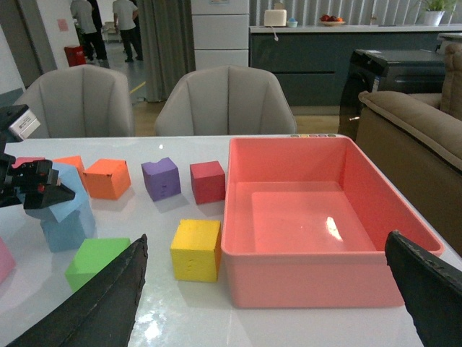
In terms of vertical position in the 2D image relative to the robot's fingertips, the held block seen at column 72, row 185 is further up.
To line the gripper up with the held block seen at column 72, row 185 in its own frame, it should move 0.241 metres left and 0.150 metres down.
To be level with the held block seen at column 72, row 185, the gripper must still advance 0.278 metres.
